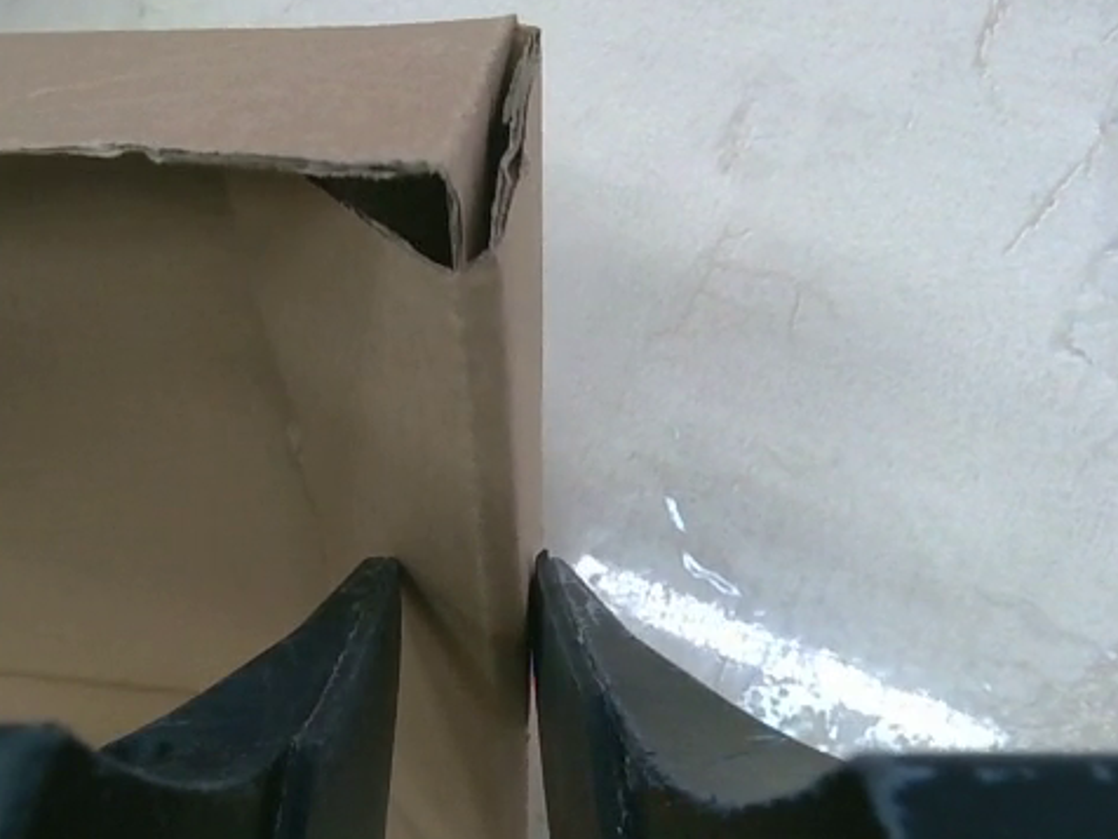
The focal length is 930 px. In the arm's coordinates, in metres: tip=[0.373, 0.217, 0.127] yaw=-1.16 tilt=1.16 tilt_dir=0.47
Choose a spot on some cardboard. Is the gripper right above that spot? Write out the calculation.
Cardboard: at (59, 421)
Going straight down, the gripper lands at: (462, 576)
Offset right in the picture ≈ -0.090 m
Offset up in the picture ≈ 0.038 m
Picture right, in the arm's axes = (cos(yaw), sin(yaw)) = (cos(-1.16), sin(-1.16)) = (0.399, -0.917)
Picture up, in the arm's axes = (-sin(yaw), cos(yaw)) = (0.917, 0.399)
Move = offset right × picture right + offset up × picture up = -0.090 × (0.399, -0.917) + 0.038 × (0.917, 0.399) = (-0.001, 0.098) m
Target = tip + move = (0.373, 0.217) + (-0.001, 0.098) = (0.372, 0.315) m
Distance to move = √((-0.001)² + 0.098²) = 0.098 m
Lined up (within 0.02 m)? 0.098 ≥ 0.02, so no
